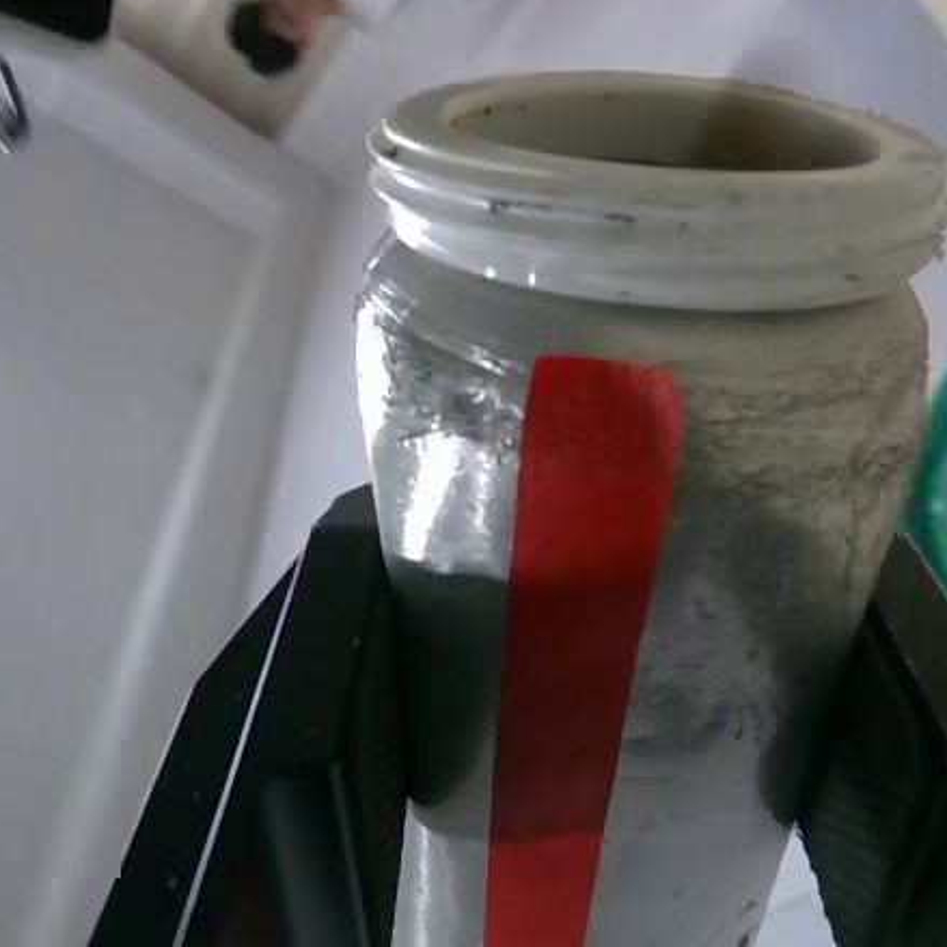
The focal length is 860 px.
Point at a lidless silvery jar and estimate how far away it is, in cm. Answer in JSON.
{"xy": [723, 236], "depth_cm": 5.5}
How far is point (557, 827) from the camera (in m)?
0.072
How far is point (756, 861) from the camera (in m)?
0.081
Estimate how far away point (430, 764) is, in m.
0.075
